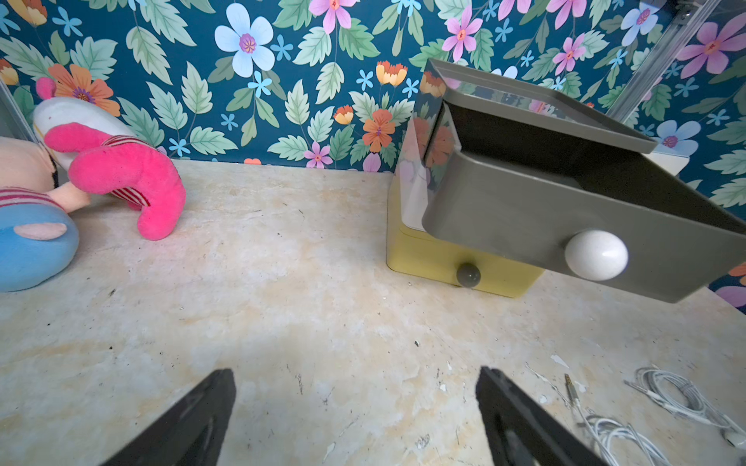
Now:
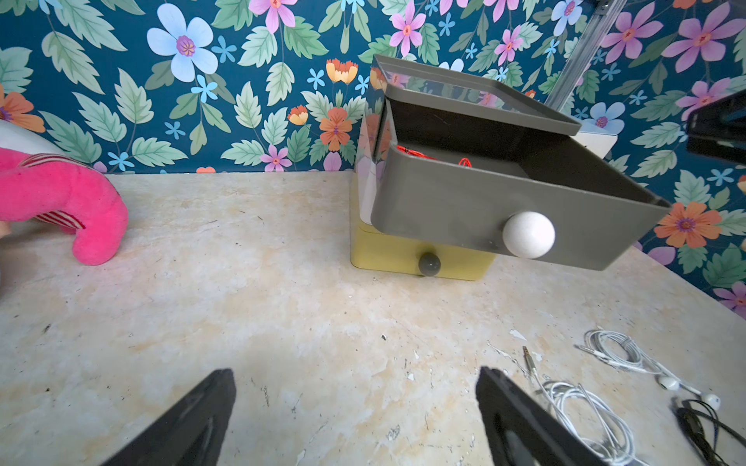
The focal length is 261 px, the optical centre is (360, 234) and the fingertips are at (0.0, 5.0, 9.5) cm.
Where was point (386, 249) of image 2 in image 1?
[424, 255]
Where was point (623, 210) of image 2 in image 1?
[711, 239]
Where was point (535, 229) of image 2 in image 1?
[605, 250]
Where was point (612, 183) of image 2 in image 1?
[693, 208]
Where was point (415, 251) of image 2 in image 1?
[454, 259]
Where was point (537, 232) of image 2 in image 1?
[607, 254]
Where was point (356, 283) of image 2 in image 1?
[391, 285]
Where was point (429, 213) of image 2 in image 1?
[486, 222]
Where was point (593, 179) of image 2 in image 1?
[671, 202]
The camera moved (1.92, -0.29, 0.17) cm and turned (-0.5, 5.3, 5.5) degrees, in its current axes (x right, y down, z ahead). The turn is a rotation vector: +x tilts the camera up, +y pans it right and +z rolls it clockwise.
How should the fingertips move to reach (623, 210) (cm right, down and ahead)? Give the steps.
Match in image 1: (711, 239)
Lens distortion: small
Corrected for the turn = (711, 239) rotated by (0.5, -5.3, -5.5) degrees = (650, 207)
Disparity in x = 650 - 623 = 27 px
Pixels from centre = 650 - 360 = 290 px
Depth = (focal length × move right - pixels from centre × move ahead) / disparity = (261 × 1.92 - 290 × 0.17) / 27 = (501.12 - 49.3) / 27 = 451.82 / 27 = 16.7 cm
Right of the camera ≈ 17.0 cm
Down from the camera ≈ -1.5 cm
From the fingertips = (right, down, depth) - fingertips = (17.0, -1.5, 16.7) - (0.0, 5.0, 9.5) = (17.0, -6.5, 7.2) cm
Between the fingers? no
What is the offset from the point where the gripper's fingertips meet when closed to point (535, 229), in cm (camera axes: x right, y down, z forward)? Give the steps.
Match in image 1: (605, 250)
Lens distortion: small
Corrected for the turn = (605, 250) rotated by (0.5, -5.3, -5.5) degrees = (563, 226)
Disparity in x = 563 - 535 = 28 px
Pixels from centre = 563 - 360 = 203 px
Depth = (focal length × move right - pixels from centre × move ahead) / disparity = (261 × 1.92 - 203 × 0.17) / 28 = (501.12 - 34.51) / 28 = 466.61 / 28 = 16.7 cm
Right of the camera = (x - centre x) × depth / focal length = (535 - 360) × 16.7 / 261 = 11.2 cm
Down from the camera = (y - centre y) × depth / focal length = (229 - 234) × 16.7 / 261 = -0.3 cm
From the fingertips = (right, down, depth) - fingertips = (11.2, -0.3, 16.7) - (0.0, 5.0, 9.5) = (11.2, -5.3, 7.2) cm
Between the fingers? no
